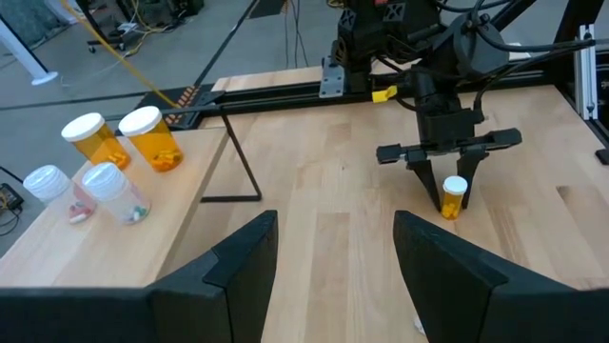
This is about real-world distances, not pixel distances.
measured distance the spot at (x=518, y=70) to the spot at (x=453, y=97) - 31 centimetres
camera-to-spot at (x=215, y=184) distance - 56 centimetres
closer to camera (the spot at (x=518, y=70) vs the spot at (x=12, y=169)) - the spot at (x=518, y=70)
